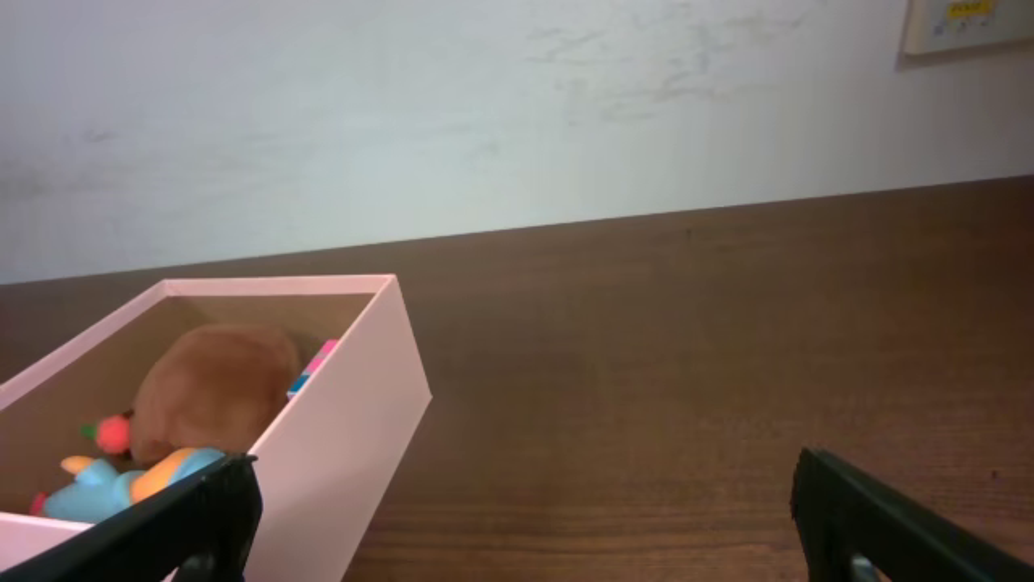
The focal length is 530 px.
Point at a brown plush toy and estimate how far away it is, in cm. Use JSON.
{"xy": [210, 403], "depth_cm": 31.3}
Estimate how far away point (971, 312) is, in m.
0.379
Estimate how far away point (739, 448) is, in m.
0.302
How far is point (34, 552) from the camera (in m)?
0.198
